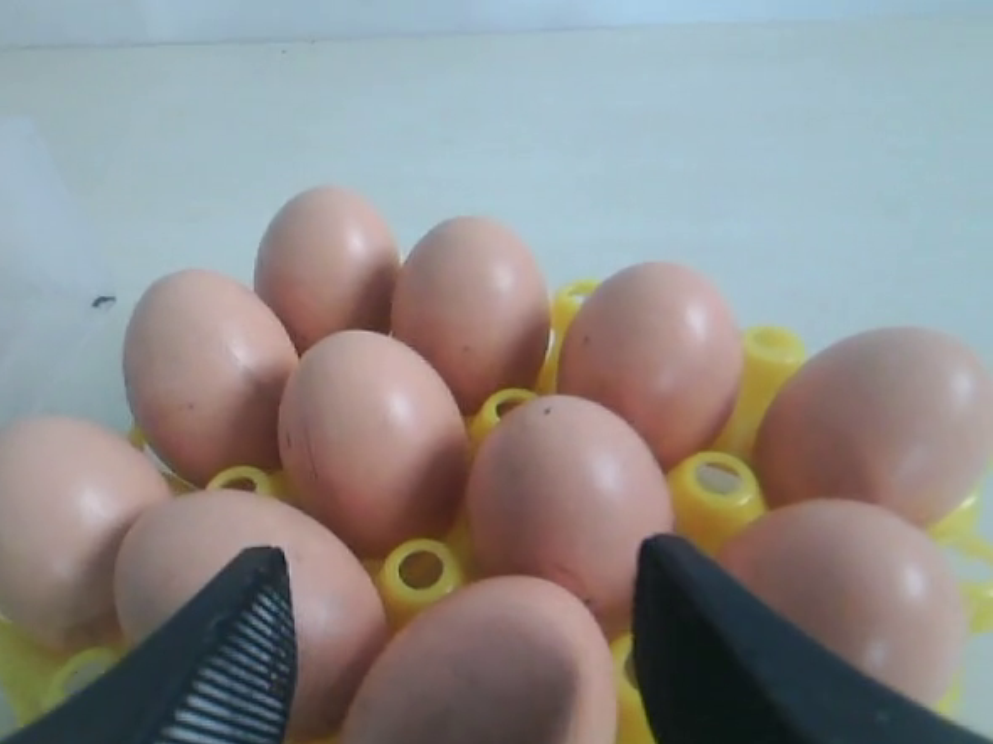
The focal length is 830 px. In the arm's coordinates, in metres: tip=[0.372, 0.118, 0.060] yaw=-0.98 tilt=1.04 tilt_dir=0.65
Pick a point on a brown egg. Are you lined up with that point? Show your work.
Brown egg: pixel (482, 717)
Going straight down, the gripper lands at: (469, 648)
Gap right in the picture ~ 0.001 m
Gap up in the picture ~ -0.011 m
Picture right, in the arm's axes = (cos(yaw), sin(yaw)) = (cos(-0.98), sin(-0.98)) = (0.557, -0.830)
Picture up, in the arm's axes = (-sin(yaw), cos(yaw)) = (0.830, 0.557)
Move = gap right * picture right + gap up * picture up = 0.001 * (0.557, -0.830) + (-0.011) * (0.830, 0.557) = (-0.009, -0.007) m
New position = tip + move = (0.372, 0.118) + (-0.009, -0.007) = (0.363, 0.111) m
Length of the move = sqrt((-0.009)**2 + (-0.007)**2) = 0.011 m
Lined up (within 0.02 m)? 0.011 < 0.02, so yes
